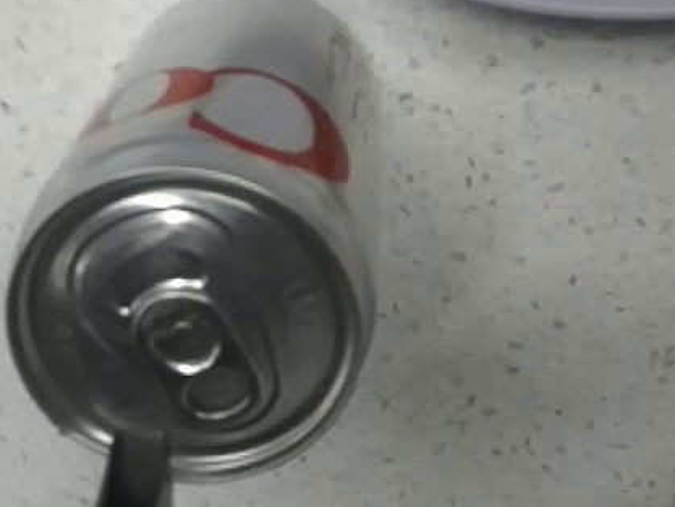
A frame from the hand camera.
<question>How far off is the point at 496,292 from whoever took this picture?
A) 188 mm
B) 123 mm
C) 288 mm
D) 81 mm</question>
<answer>C</answer>
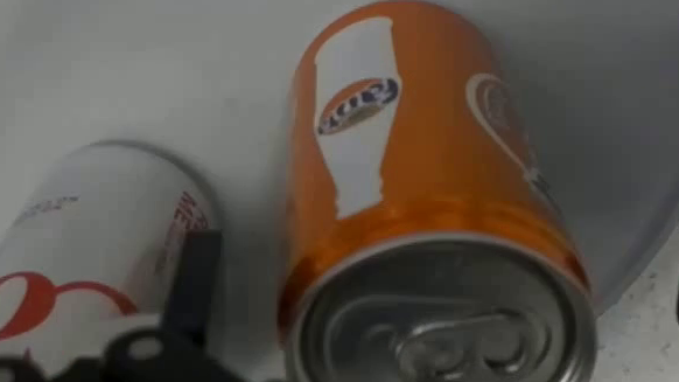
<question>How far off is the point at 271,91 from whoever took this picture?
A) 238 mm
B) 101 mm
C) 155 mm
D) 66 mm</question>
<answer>A</answer>
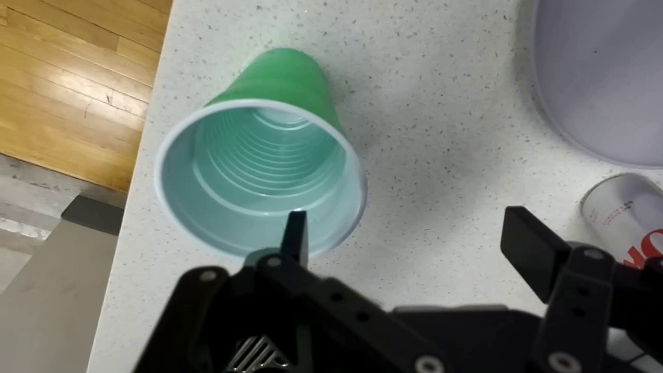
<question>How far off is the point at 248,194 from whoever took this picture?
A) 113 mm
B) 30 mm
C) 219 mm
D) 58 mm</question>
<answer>C</answer>
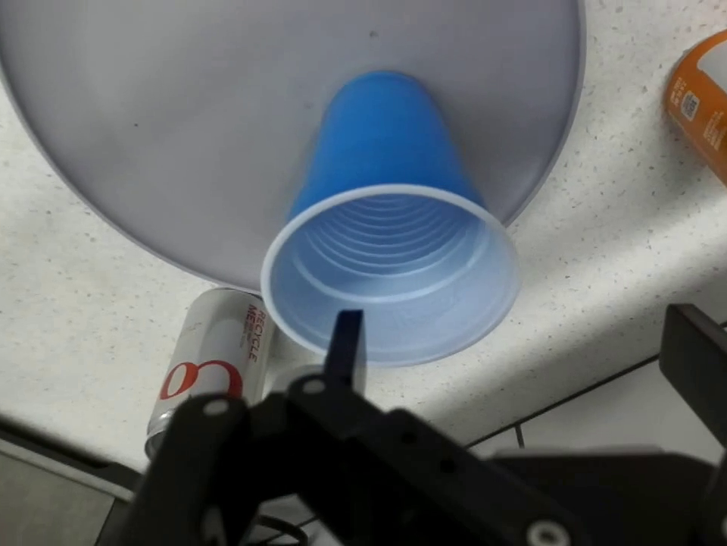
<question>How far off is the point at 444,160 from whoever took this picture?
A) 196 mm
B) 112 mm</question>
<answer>A</answer>
